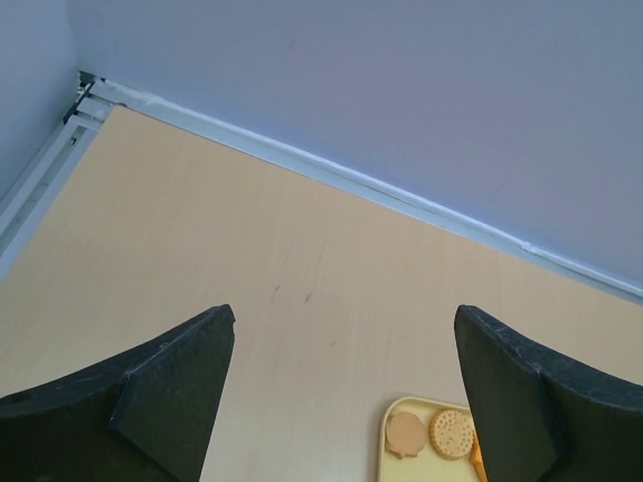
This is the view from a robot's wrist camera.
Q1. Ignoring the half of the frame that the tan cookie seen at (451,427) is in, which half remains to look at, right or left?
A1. Left.

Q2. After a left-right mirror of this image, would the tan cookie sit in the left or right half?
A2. Left.

